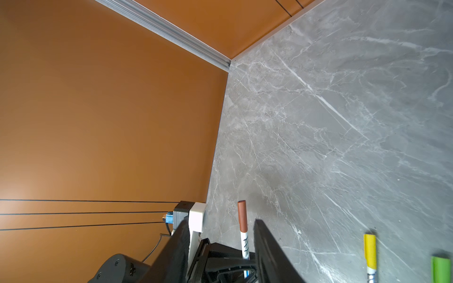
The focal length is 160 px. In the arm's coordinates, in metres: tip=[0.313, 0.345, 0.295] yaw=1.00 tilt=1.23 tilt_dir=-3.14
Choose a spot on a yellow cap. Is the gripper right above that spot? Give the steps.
Yellow cap: pixel (368, 238)
Going straight down, the gripper lands at: (378, 220)
Offset right in the image: about -0.016 m
Offset up in the image: about -0.022 m
Image right, in the arm's axes = (cos(yaw), sin(yaw)) = (cos(1.00), sin(1.00)) = (0.540, 0.841)
Image up, in the arm's axes = (-sin(yaw), cos(yaw)) = (-0.841, 0.540)
Move = offset right * image right + offset up * image up = -0.016 * (0.540, 0.841) + (-0.022) * (-0.841, 0.540) = (0.010, -0.025) m
Target = tip + move = (0.313, 0.345) + (0.010, -0.025) = (0.323, 0.320) m
Length of the move = sqrt(0.010^2 + (-0.025)^2) = 0.027 m
Lined up (within 0.02 m)? 0.027 >= 0.02, so no
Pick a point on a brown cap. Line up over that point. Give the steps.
Brown cap: pixel (241, 203)
Going straight down, the gripper lands at: (378, 220)
Offset right in the image: about -0.091 m
Offset up in the image: about 0.021 m
Image right, in the arm's axes = (cos(yaw), sin(yaw)) = (cos(1.00), sin(1.00)) = (0.540, 0.841)
Image up, in the arm's axes = (-sin(yaw), cos(yaw)) = (-0.841, 0.540)
Move = offset right * image right + offset up * image up = -0.091 * (0.540, 0.841) + 0.021 * (-0.841, 0.540) = (-0.067, -0.065) m
Target = tip + move = (0.313, 0.345) + (-0.067, -0.065) = (0.246, 0.280) m
Length of the move = sqrt((-0.067)^2 + (-0.065)^2) = 0.093 m
Lined up before the move (within 0.02 m)? 0.093 >= 0.02, so no
